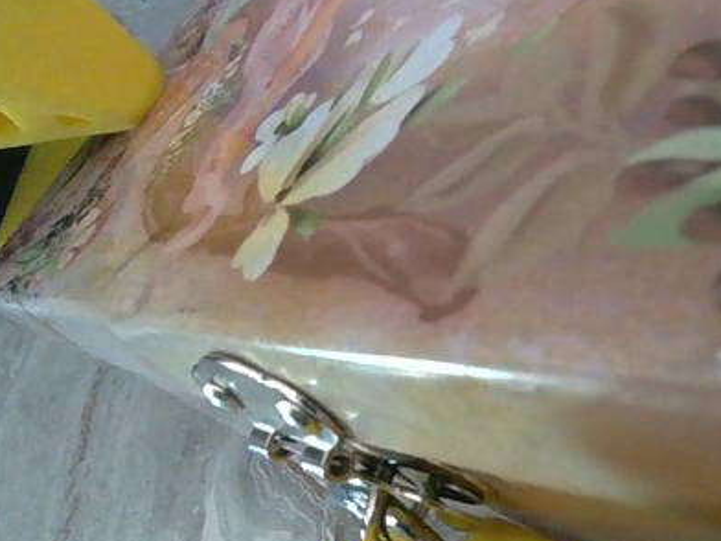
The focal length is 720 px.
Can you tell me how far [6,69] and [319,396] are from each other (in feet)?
0.32

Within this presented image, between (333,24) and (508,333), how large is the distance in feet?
0.23

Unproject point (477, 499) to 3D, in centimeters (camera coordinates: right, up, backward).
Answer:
(1.3, -2.6, -8.1)

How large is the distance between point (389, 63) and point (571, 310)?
0.05 m

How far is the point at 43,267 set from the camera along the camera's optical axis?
0.14 metres

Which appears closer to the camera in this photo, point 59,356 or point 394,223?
point 394,223

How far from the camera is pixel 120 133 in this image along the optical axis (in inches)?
6.17

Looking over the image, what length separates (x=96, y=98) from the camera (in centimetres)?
14.4

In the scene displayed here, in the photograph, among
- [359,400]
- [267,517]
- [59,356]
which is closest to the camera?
[359,400]

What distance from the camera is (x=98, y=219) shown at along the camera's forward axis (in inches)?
5.08

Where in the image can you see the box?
(674, 124)

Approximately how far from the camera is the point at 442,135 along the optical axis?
0.213ft

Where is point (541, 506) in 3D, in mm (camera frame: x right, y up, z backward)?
(19, -24, -72)

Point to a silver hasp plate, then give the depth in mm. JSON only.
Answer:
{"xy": [241, 385], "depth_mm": 81}

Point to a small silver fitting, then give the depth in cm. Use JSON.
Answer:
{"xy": [400, 506], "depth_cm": 8.4}

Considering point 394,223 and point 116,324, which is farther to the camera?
point 116,324

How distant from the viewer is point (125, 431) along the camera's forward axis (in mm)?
281

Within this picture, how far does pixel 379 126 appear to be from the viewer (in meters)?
0.07

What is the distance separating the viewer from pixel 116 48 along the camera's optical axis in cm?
14.7

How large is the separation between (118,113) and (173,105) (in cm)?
1.3
